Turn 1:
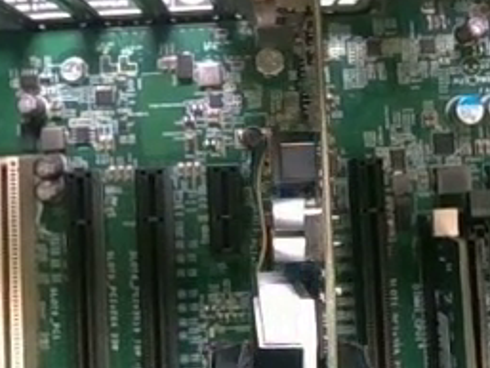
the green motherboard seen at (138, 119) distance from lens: 0.223 m
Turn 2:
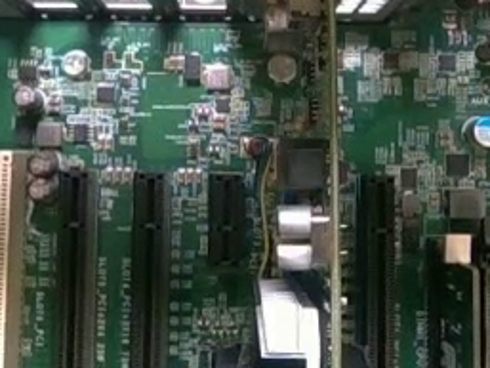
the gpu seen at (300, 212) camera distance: 0.151 m
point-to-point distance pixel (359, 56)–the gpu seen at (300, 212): 0.077 m
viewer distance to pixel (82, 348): 0.213 m
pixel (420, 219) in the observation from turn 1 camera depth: 0.222 m
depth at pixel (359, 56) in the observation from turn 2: 0.212 m
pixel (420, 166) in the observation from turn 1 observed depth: 0.221 m
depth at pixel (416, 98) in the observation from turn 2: 0.212 m
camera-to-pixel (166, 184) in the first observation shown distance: 0.222 m
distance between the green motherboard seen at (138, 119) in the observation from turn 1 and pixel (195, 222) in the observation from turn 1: 0.035 m
